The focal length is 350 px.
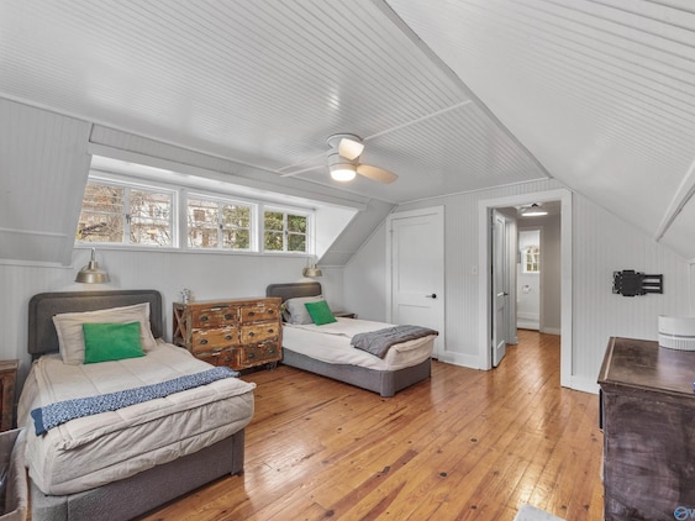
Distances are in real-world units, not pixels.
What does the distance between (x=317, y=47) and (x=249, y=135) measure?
1269 millimetres

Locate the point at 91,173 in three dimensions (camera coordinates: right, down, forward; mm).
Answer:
(-2554, -868, 3310)

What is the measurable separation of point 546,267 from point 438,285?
3.64 meters

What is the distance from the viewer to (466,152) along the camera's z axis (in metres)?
3.22

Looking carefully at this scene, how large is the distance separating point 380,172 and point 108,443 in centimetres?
257

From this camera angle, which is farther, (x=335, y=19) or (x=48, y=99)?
(x=48, y=99)

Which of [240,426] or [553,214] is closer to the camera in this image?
[240,426]

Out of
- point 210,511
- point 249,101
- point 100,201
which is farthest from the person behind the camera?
point 100,201

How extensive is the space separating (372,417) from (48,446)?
2.30 m

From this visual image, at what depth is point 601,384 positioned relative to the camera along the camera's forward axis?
1654 millimetres

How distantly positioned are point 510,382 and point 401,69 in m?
3.71

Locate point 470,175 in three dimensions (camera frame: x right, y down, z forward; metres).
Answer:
(1.38, -0.95, 3.97)

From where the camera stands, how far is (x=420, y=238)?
5.22m

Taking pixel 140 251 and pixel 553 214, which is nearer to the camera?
pixel 140 251

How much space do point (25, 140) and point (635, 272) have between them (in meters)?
5.38

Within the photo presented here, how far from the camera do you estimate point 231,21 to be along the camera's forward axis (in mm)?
1496

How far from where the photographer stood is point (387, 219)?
5.65 metres

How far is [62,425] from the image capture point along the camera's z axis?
5.25ft

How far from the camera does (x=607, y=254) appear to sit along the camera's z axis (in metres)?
3.76

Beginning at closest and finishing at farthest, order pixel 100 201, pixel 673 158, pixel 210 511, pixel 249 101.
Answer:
pixel 673 158, pixel 210 511, pixel 249 101, pixel 100 201

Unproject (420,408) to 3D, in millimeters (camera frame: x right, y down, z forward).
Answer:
(685, 1408, 3335)

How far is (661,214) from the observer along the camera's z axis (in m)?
2.14

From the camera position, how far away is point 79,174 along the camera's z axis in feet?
8.71
